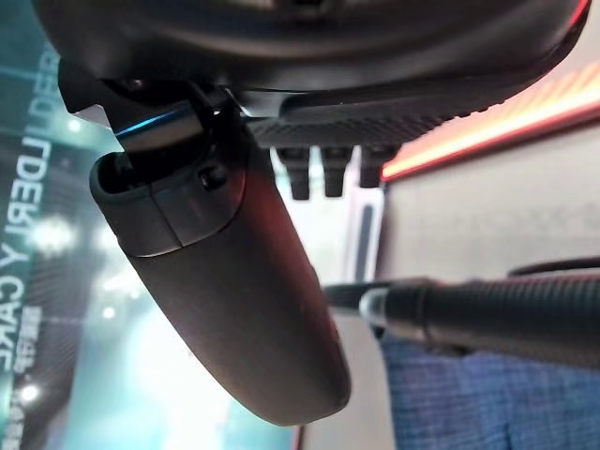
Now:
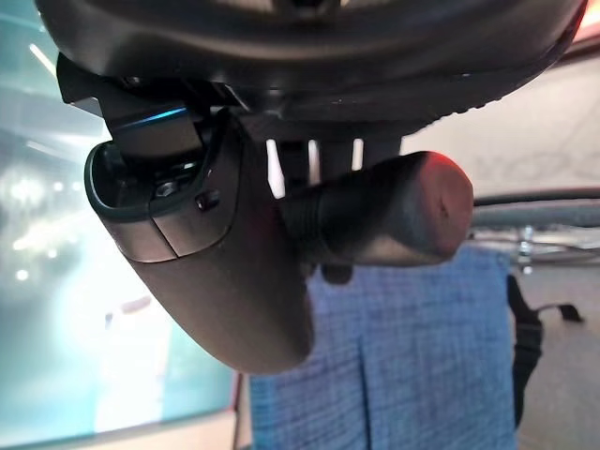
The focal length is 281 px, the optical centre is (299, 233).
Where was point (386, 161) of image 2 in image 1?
on the gripper
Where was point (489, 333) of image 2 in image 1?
out of view
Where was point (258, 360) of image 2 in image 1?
on the gripper
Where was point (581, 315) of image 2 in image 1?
out of view
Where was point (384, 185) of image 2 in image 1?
moved
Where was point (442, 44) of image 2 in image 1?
on the gripper
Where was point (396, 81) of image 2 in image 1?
on the gripper
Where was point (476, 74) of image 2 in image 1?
on the gripper
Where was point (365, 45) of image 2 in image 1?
on the gripper
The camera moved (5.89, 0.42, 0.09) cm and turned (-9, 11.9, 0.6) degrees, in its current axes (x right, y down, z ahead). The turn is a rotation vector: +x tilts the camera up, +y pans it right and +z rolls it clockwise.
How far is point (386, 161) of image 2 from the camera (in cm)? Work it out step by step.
Same point in image 1: it moves with the camera, so can't triangulate
Depth ≈ 9.3 cm
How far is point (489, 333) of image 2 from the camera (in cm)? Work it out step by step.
Same point in image 1: out of view, so can't triangulate
Depth ≈ 34.6 cm
